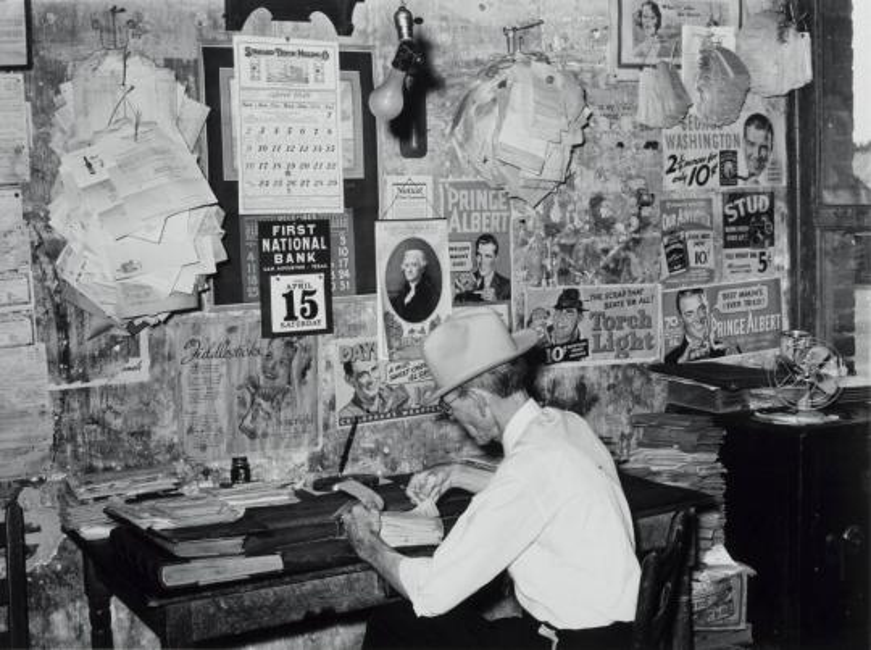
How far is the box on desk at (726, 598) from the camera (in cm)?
473.4
